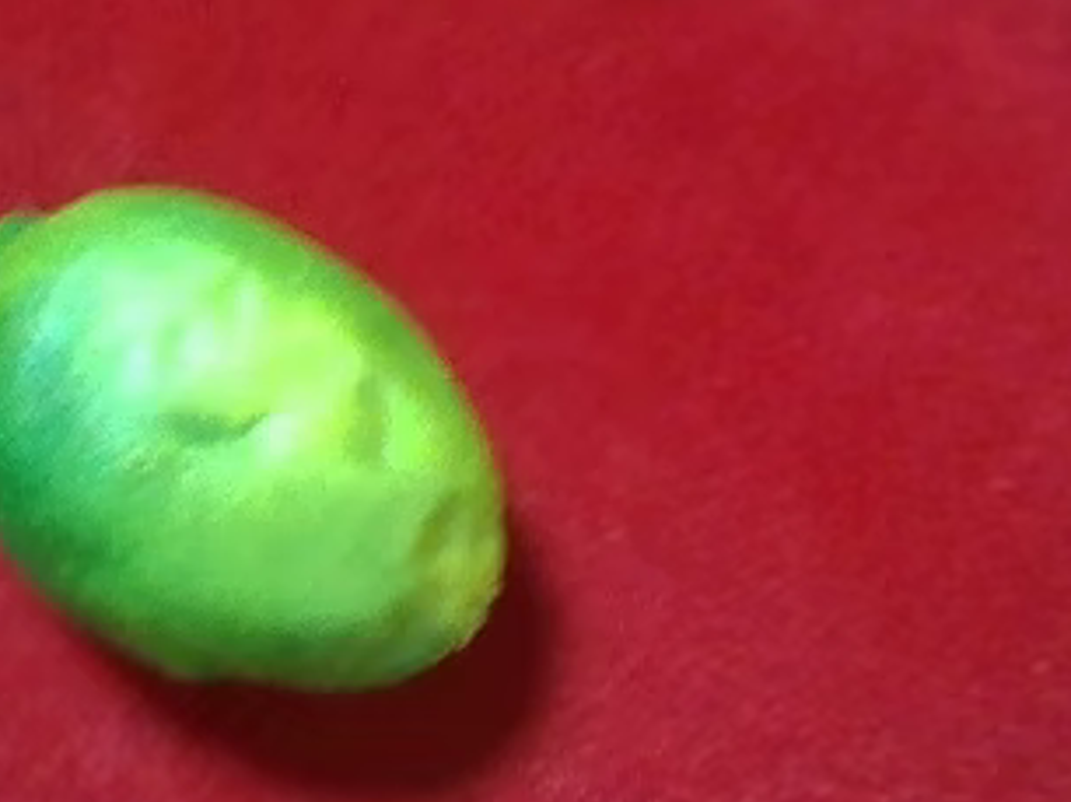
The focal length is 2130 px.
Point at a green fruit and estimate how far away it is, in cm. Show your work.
Pixel: (215, 443)
Endpoints: (106, 636), (331, 260)
Size in pixels = √((331 - 106)² + (636 - 260)²) = 438 px
Actual size ≈ 6.0 cm
Distance from the camera = focal length × actual size / size in pixels = 2130 × 6.0 / 438 = 29.2 cm
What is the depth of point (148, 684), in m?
0.333
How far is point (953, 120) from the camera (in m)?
0.356
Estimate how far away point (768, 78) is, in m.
0.356
